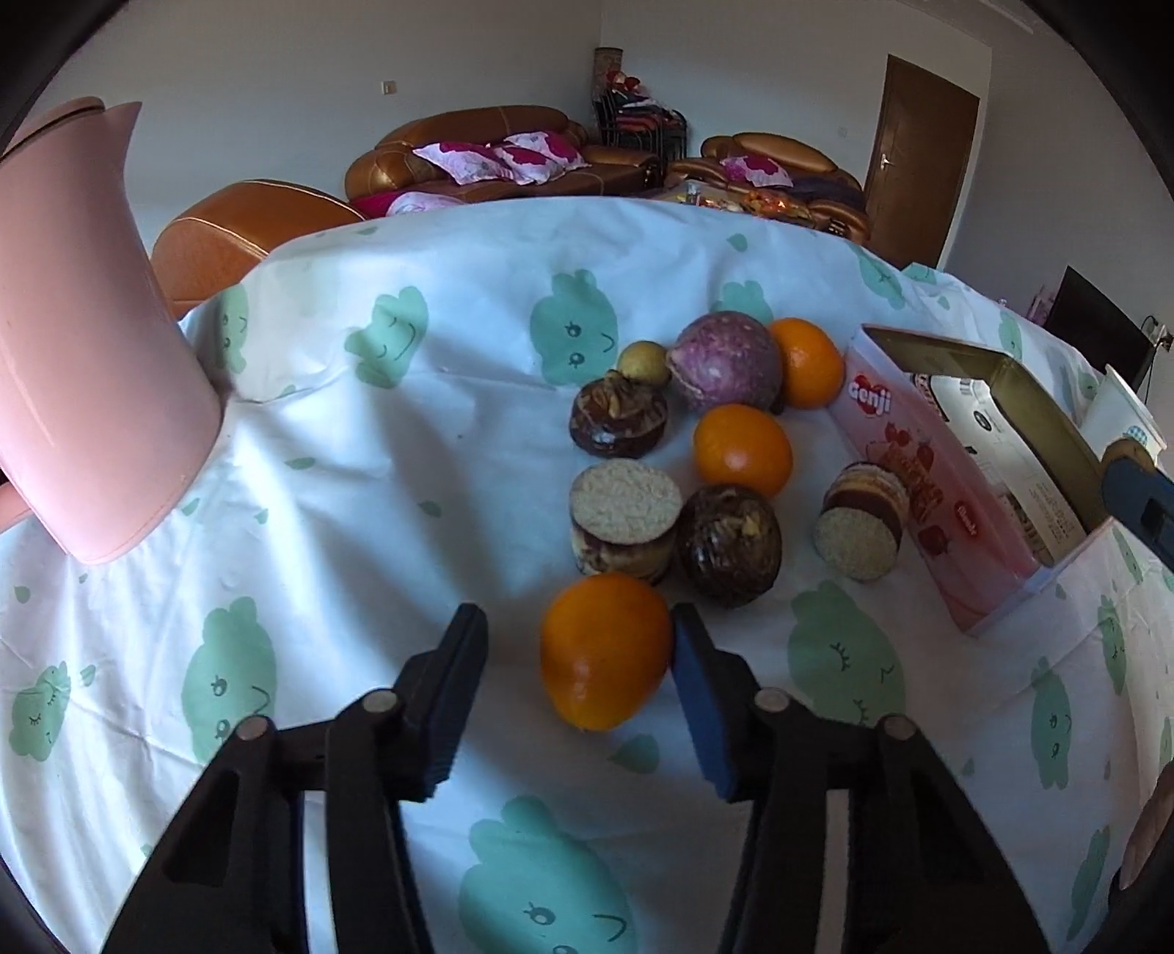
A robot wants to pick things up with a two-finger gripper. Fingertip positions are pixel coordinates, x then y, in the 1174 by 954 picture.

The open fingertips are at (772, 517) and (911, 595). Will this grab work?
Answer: Yes

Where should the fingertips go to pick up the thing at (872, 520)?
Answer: [[792, 495], [905, 566]]

